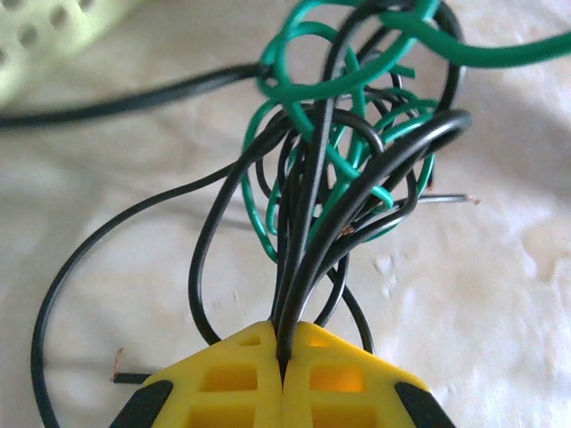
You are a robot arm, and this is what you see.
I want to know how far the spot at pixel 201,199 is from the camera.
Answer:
roughly 5.8 inches
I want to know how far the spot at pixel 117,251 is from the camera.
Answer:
roughly 5.1 inches
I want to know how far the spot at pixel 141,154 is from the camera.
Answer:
roughly 5.8 inches
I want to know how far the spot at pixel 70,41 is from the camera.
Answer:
roughly 5.8 inches
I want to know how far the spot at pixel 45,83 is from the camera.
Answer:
roughly 5.8 inches
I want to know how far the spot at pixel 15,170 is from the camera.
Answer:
roughly 5.2 inches
